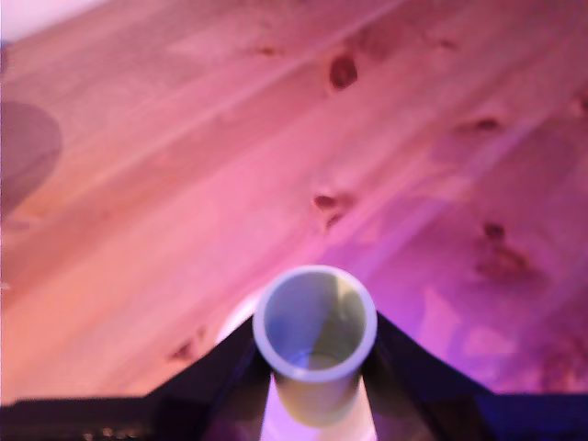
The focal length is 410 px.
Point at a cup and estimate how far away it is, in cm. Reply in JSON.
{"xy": [315, 317], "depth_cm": 12.1}
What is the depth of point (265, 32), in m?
0.394
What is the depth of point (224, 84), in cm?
36.1
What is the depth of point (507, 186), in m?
0.328
